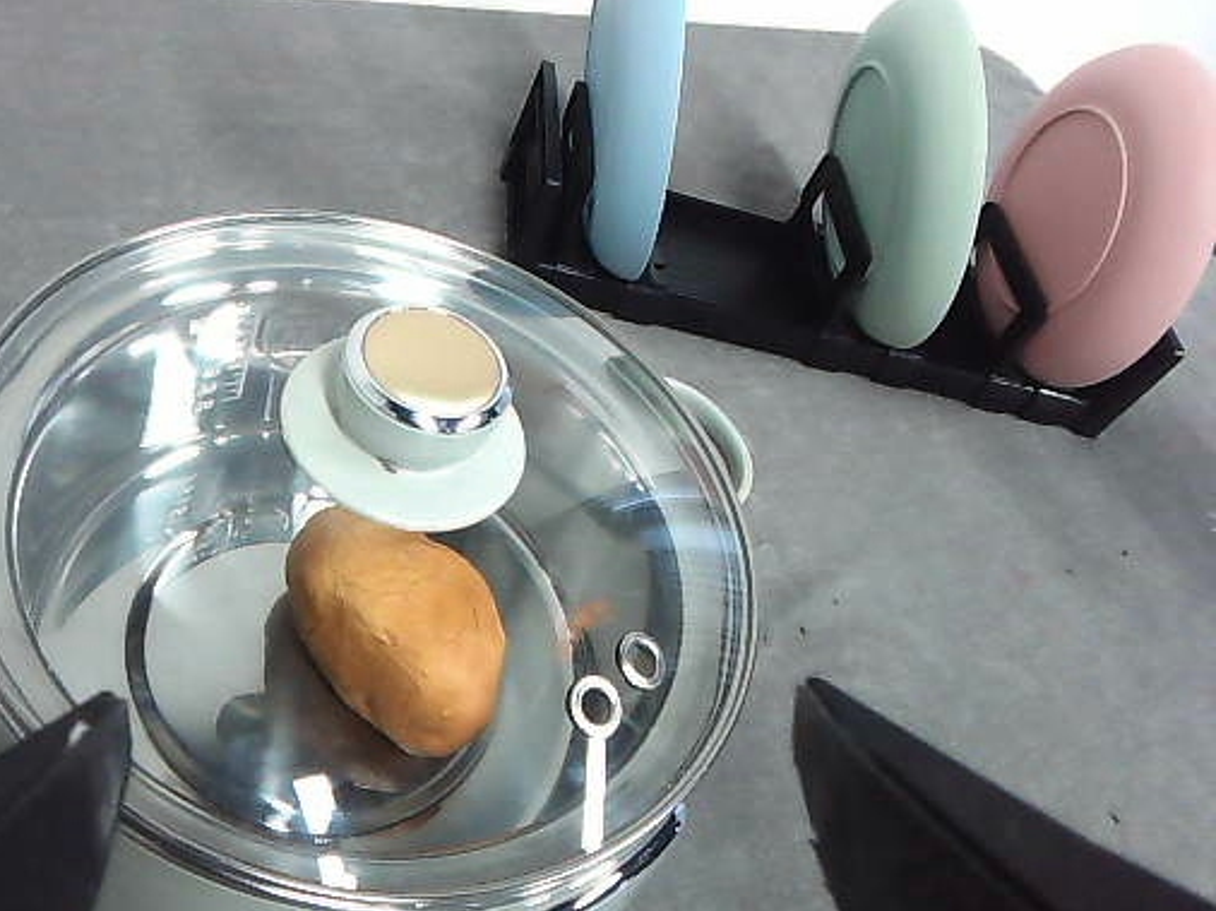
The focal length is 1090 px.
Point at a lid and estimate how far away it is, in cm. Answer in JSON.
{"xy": [128, 496], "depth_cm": 38.1}
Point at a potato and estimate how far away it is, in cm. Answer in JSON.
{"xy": [395, 616], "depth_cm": 35.2}
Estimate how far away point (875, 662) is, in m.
0.536
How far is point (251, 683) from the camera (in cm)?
39.1
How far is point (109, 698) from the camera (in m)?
0.127
